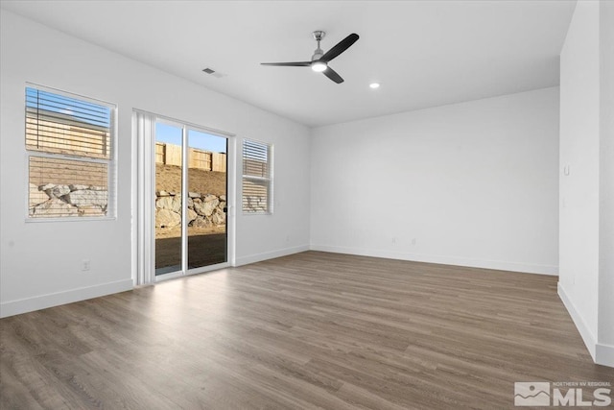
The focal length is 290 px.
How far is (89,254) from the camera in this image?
3.56 meters

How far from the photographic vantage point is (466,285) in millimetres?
4211

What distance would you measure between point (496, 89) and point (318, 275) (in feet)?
14.2

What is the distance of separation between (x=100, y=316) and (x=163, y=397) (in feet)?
5.84

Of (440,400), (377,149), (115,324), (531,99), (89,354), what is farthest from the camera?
(377,149)

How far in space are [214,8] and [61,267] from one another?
327 cm

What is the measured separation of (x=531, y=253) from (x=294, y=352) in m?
4.84

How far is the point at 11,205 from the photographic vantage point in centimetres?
298

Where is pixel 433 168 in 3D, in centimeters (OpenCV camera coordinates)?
(256, -74, 594)

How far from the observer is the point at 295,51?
3.72 meters

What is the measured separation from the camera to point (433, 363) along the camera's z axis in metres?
2.10

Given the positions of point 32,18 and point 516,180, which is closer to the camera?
point 32,18

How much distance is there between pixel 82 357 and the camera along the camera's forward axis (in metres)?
2.17

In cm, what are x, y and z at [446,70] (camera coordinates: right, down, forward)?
(201, -194, 423)

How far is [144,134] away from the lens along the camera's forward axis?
4.21 meters

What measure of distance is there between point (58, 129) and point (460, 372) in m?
4.60

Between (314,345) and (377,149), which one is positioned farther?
(377,149)

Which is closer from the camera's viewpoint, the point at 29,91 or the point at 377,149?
the point at 29,91

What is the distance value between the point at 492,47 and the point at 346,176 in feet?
12.7

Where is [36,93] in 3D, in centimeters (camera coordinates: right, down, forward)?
(-296, -122, 321)

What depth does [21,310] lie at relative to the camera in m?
3.02

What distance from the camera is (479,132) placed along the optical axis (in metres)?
5.48

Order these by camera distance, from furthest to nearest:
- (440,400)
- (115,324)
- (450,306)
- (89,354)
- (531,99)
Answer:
(531,99)
(450,306)
(115,324)
(89,354)
(440,400)
